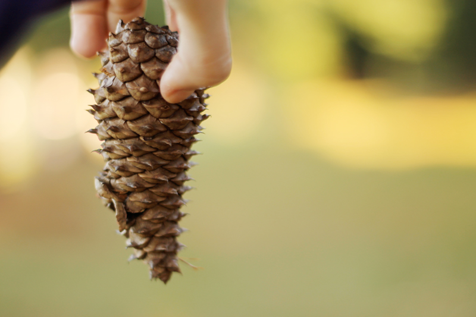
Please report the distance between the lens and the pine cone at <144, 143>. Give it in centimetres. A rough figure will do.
26cm

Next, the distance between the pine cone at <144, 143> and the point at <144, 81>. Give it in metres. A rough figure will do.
0.03m

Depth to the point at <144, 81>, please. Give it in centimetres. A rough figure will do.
26cm

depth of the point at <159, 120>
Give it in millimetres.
261mm

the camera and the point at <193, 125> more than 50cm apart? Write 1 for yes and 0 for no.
0

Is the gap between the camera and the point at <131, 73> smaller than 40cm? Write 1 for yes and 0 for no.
1

